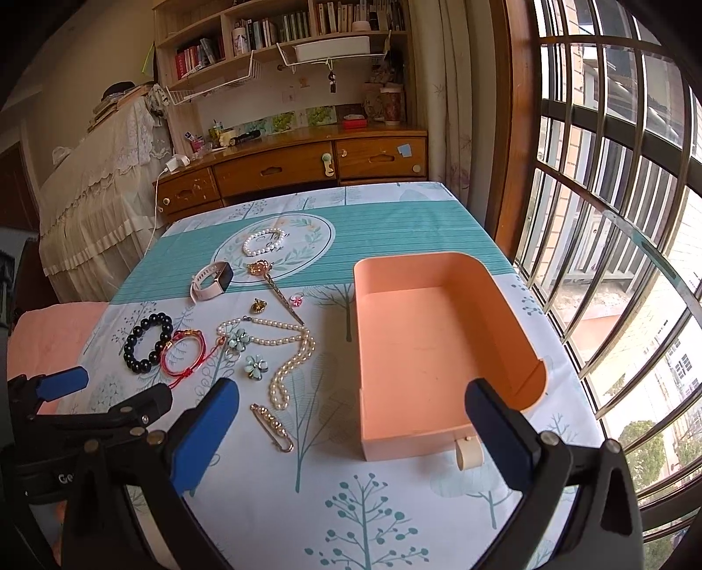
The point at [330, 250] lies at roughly thirty-seven centimetres from the camera.
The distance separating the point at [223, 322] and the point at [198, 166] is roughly ninety-five centimetres.
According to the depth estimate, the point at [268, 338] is twenty-six centimetres from the camera.
